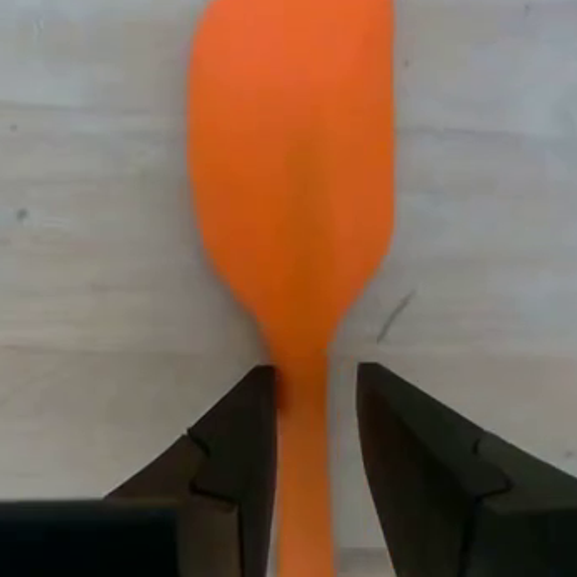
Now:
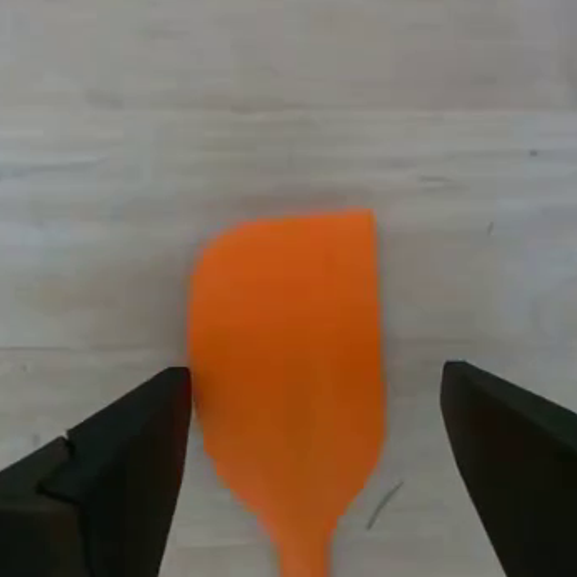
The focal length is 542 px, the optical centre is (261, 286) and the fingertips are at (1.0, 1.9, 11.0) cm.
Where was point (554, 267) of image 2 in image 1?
out of view
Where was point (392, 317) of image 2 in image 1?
[406, 105]
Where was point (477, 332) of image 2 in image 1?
[496, 126]
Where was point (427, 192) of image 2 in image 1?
out of view
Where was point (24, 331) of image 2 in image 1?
[16, 86]
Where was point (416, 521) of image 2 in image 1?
[430, 335]
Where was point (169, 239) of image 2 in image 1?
out of view
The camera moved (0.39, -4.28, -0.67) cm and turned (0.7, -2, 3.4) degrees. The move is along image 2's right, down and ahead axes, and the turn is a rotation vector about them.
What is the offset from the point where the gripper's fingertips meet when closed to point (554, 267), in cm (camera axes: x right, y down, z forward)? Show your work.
Match in image 1: out of view, so can't triangulate
Depth by eye ≈ 11.0 cm
Right of the camera = (x - centre x) · depth / focal length = (554 - 261) · 11.0 / 542 = 5.9 cm
Down from the camera = (y - centre y) · depth / focal length = (267 - 286) · 11.0 / 542 = -0.4 cm
From the fingertips = (right, down, depth) - fingertips = (5.9, -0.4, 11.0) - (1.0, 1.9, 11.0) = (4.9, -2.3, 0.0) cm
Between the fingers? no
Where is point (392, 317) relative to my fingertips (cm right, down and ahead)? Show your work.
Match in image 1: (406, 105)
Lens distortion: small
Corrected for the turn = (406, 105) rotated by (-0.7, 2, -3.4) degrees = (415, 102)
Shift in y = 102 - 317 = -215 px
Pixels from centre = 102 - 286 = -184 px
Depth = (focal length · move down - pixels from centre · move ahead) / shift = (542 · (-4.28) - (-184) · (-0.67)) / (-215) = (-2319.76 - 123.28) / (-215) = -2443.04 / (-215) = 11.4 cm
Right of the camera = (x - centre x) · depth / focal length = (392 - 261) · 11.4 / 542 = 2.8 cm
Down from the camera = (y - centre y) · depth / focal length = (317 - 286) · 11.4 / 542 = 0.7 cm
From the fingertips = (right, down, depth) - fingertips = (2.8, 0.7, 11.4) - (1.0, 1.9, 11.0) = (1.8, -1.2, 0.4) cm
Between the fingers? maybe
